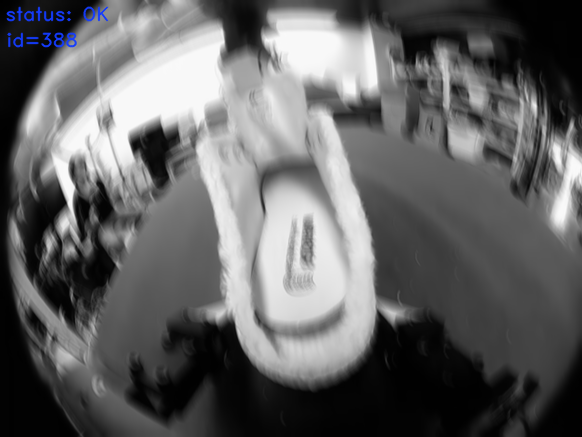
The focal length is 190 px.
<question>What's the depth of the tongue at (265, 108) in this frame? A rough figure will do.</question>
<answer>0.12m</answer>
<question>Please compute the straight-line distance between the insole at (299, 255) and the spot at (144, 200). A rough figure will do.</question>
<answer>3.48m</answer>
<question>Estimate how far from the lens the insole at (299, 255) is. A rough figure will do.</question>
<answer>0.12m</answer>
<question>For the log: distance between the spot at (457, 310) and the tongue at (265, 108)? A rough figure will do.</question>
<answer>0.21m</answer>
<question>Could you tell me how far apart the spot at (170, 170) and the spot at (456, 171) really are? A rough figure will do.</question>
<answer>1.52m</answer>
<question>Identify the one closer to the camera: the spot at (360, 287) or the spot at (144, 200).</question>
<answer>the spot at (360, 287)</answer>
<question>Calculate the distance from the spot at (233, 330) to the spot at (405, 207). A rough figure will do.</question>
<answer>0.20m</answer>
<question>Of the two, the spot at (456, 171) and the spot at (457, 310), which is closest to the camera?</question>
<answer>the spot at (457, 310)</answer>
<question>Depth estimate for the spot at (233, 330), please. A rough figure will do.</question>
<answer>0.08m</answer>
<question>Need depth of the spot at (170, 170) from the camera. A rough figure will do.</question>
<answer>1.07m</answer>
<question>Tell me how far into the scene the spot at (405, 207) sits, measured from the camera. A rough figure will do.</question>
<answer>0.19m</answer>
